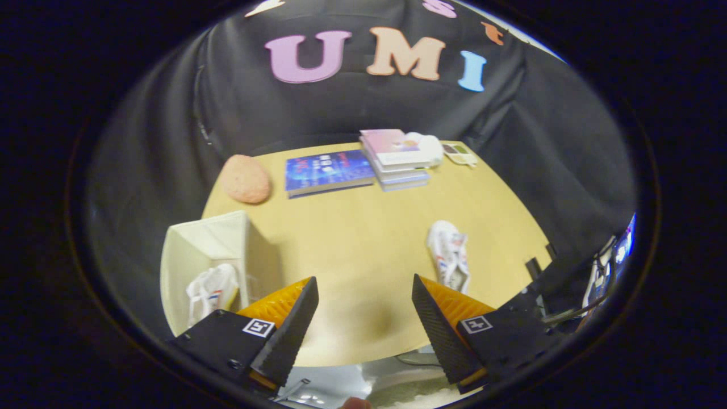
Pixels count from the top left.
The blue book at pixel (326, 172) lies at a distance from the surface at (273, 304) of about 19.7 inches.
Of the pair the surface at (273, 304) and the blue book at pixel (326, 172), the one farther out is the blue book at pixel (326, 172).
The camera sees the surface at (515, 149) at a depth of 32.3 inches.
As the crow flies, the surface at (330, 222) to the surface at (405, 173) is 10.9 inches.
The surface at (459, 195) lies at a distance from the surface at (251, 187) of about 25.6 inches.
The distance from the camera to the surface at (405, 173) exceeds that to the surface at (251, 187) by 4.1 inches.
The actual distance between the surface at (485, 130) and the surface at (515, 149) is close to 9.6 inches.
